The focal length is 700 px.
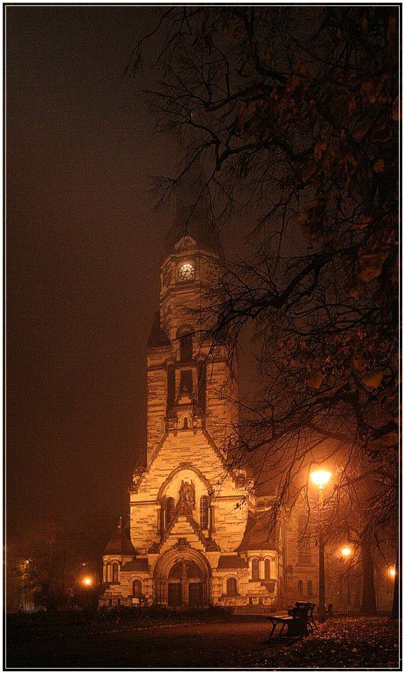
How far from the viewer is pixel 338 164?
6539 mm

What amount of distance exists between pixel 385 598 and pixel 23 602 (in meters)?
40.5

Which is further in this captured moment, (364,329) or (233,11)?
(364,329)

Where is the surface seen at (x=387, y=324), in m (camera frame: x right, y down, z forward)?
(2.16, -0.15, 8.12)

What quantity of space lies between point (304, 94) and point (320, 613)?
929 inches

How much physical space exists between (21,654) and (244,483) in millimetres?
34023

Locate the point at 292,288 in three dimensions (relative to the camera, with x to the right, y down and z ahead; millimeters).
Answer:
(1143, -612, 8828)

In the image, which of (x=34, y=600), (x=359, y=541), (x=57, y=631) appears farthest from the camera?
(x=34, y=600)

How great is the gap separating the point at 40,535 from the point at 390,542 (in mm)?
50410

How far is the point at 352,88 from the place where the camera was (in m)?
6.32

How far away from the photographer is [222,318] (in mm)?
8914

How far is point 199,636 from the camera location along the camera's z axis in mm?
21250

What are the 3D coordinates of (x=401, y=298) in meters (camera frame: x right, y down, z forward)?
(2.01, -0.39, 7.05)

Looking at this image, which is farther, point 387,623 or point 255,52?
point 387,623

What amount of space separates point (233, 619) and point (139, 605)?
9.83 metres

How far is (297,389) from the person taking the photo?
11570 millimetres

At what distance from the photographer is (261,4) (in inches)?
308

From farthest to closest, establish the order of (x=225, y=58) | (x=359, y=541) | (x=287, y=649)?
(x=359, y=541), (x=287, y=649), (x=225, y=58)

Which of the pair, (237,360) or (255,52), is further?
(237,360)

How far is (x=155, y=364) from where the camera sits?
5544 centimetres

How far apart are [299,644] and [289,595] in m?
35.6

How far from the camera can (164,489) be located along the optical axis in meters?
50.8

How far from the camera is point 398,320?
7.57 meters
